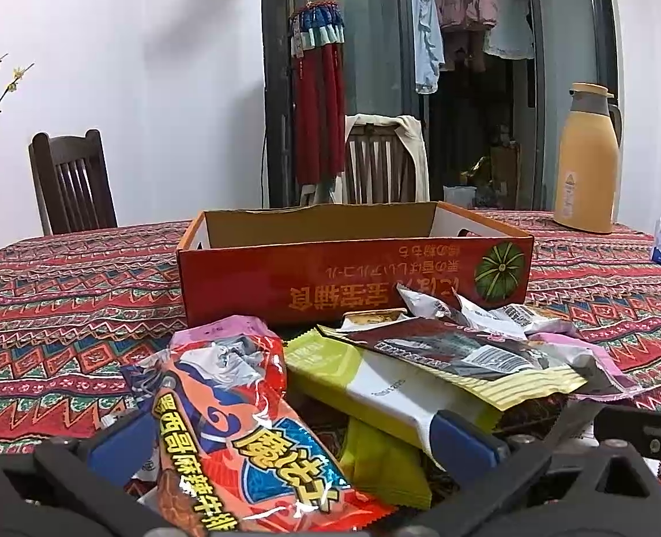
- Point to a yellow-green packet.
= column 385, row 401
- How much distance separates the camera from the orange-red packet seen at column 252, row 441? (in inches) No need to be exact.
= 7
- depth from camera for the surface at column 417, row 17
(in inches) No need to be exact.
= 94
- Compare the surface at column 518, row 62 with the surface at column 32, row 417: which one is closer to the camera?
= surface at column 32, row 417
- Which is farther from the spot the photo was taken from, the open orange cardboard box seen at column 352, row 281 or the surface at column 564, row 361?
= open orange cardboard box seen at column 352, row 281
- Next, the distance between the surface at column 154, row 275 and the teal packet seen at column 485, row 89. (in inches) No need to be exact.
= No teal packet in this image.
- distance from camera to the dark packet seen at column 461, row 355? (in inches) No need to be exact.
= 9
